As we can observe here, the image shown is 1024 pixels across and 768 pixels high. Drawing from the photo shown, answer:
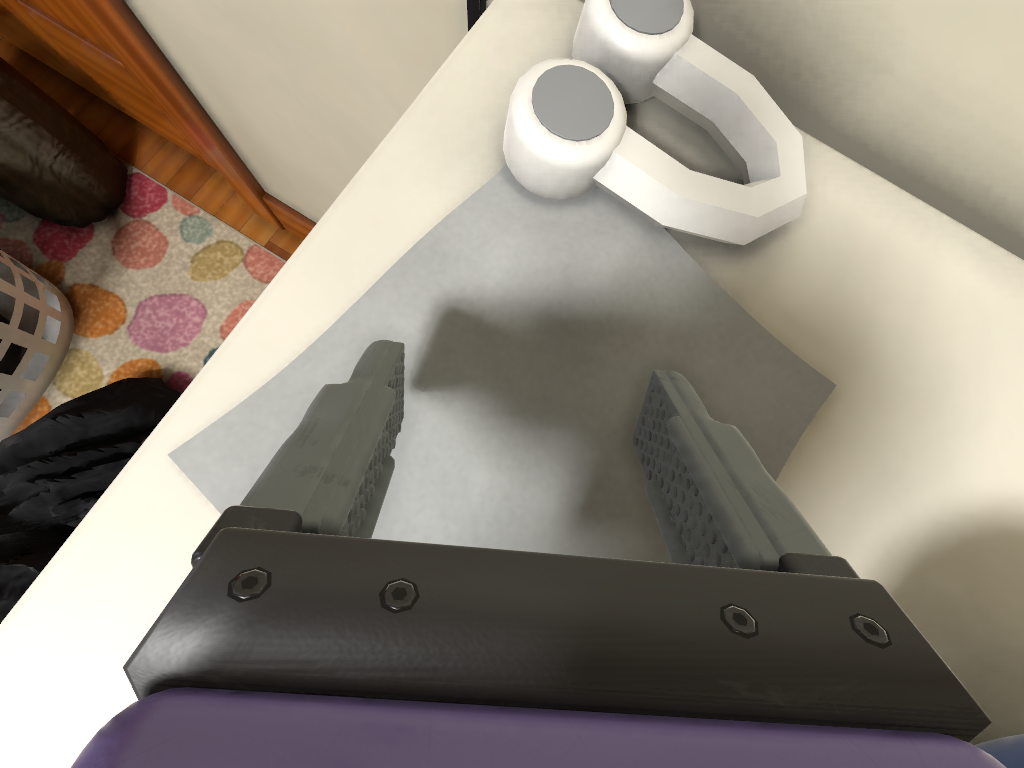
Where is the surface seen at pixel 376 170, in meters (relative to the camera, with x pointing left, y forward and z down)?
(0.055, 0.191, -0.086)

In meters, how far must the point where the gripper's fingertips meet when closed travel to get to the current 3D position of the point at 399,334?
0.057

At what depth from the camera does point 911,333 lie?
19.7 centimetres

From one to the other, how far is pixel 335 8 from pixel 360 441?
0.376 meters

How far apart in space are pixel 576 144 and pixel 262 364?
13.7cm

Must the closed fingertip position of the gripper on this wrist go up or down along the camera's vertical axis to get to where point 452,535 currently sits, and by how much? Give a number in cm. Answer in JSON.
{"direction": "down", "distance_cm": 5.0}

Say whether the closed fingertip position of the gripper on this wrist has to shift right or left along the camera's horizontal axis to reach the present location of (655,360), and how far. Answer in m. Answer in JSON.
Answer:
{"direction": "right", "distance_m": 0.052}

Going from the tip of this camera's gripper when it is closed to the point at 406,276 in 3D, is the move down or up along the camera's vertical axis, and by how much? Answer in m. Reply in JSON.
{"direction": "up", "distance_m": 0.045}

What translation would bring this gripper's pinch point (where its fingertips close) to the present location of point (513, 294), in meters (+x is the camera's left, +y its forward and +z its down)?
(0.004, 0.028, -0.038)

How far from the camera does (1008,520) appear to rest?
18.5 cm

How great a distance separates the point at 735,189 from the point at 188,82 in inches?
28.19

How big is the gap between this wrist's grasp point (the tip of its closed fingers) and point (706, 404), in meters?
0.077

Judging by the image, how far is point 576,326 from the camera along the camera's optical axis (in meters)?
0.180

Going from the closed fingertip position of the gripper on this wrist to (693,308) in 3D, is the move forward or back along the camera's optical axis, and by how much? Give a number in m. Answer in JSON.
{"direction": "forward", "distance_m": 0.036}

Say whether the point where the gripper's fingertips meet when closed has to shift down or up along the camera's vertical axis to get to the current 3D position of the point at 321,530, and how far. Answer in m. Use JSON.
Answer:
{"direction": "down", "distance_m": 0.022}

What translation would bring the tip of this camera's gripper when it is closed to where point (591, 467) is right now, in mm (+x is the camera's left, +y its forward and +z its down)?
(-25, 21, 28)

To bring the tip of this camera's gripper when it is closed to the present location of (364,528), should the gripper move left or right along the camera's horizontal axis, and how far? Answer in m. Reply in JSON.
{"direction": "left", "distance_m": 0.038}

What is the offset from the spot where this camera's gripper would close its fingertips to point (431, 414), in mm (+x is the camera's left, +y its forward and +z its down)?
(34, 20, 8)

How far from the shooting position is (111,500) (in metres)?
0.161

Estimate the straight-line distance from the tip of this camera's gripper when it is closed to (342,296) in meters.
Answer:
0.083
